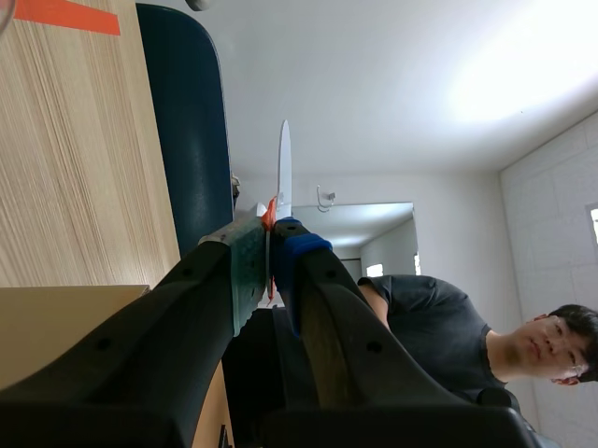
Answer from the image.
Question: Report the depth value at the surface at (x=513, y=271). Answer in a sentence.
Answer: The depth is 2.45 meters.

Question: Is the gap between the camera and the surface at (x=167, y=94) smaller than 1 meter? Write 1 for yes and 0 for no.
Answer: 1

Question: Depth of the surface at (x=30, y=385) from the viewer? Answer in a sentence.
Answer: I'd say 0.05 meters.

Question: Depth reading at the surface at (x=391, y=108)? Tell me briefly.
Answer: 1.72 meters from the camera.

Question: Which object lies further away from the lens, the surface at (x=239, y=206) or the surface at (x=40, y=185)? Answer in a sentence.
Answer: The surface at (x=239, y=206) is deeper.

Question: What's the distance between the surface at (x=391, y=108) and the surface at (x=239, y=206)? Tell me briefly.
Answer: Looks like 1.32 meters.

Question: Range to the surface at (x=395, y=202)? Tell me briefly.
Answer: Depth: 2.58 meters.

